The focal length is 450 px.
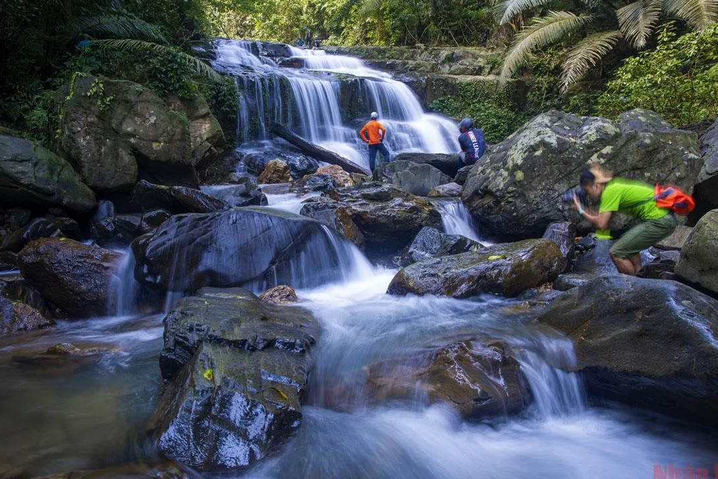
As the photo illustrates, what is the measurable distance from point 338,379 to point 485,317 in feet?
6.42

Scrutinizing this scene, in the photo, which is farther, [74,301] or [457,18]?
[457,18]

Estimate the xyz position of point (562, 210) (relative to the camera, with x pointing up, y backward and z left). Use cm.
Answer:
(48, -738, -333)

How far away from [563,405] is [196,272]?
4.53 meters

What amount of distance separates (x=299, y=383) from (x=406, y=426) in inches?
35.2

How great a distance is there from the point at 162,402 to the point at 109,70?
9.12 m

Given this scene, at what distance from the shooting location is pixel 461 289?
5739mm

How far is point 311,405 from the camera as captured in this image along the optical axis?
387cm

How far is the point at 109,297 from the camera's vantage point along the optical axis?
6003 mm

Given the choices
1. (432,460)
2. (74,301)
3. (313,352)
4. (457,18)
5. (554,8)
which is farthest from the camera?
(457,18)

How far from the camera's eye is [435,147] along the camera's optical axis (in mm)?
14146

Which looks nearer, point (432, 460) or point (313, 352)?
point (432, 460)

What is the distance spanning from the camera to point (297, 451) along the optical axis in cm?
315

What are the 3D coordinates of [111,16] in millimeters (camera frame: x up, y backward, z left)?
(5210, -10650, 5795)

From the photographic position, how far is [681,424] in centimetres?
353

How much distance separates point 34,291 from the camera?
5844 millimetres

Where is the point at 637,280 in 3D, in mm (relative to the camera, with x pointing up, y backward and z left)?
(-365, -4012, -2471)

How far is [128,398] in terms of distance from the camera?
12.7 feet

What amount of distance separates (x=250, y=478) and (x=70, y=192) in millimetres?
6437

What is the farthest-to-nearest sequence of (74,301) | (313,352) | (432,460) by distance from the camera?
(74,301) → (313,352) → (432,460)

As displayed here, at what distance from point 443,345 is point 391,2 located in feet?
66.3

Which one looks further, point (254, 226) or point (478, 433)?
point (254, 226)

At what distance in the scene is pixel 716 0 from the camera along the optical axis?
33.7 feet
